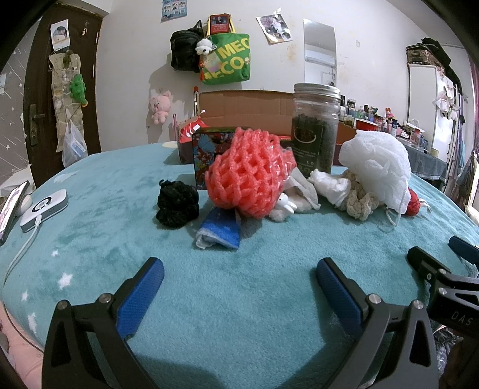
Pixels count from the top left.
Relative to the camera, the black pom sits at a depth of 13.9 centimeters.
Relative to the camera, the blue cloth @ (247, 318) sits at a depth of 8.1 centimeters.
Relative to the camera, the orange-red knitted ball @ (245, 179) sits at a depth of 11.2 centimeters.
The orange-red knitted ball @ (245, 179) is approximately 5.1 centimeters in width.
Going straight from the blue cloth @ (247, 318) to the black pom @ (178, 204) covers 9.7 centimeters.
